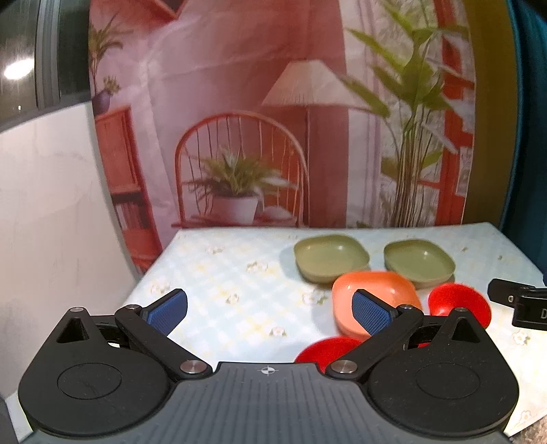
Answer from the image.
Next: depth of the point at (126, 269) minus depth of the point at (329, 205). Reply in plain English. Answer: Around 0.285 m deeper.
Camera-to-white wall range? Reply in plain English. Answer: It's about 0.641 m away.
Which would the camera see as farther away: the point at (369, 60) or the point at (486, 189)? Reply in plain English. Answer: The farther one is the point at (486, 189).
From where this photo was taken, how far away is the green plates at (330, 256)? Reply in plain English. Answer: I'd estimate 0.503 m.
